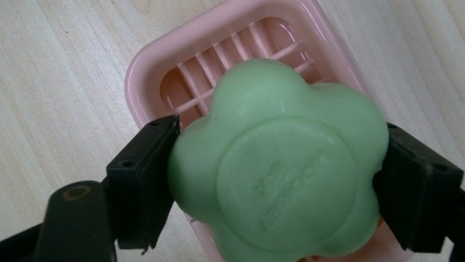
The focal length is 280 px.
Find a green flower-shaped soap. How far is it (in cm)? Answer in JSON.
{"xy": [277, 171], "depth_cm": 7.0}
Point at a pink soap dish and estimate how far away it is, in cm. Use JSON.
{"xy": [226, 22], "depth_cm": 10.8}
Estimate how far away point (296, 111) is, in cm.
7.0
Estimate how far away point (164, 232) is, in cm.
14.3
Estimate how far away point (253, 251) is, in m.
0.074
